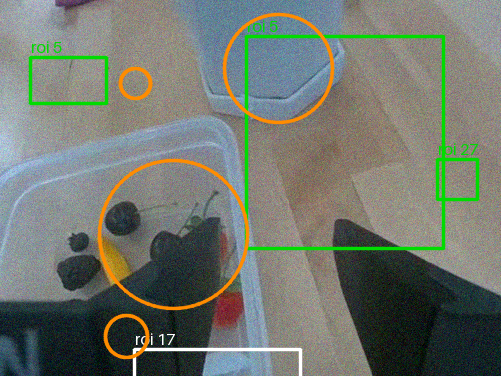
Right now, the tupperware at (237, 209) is 5.6 cm from the gripper tips.
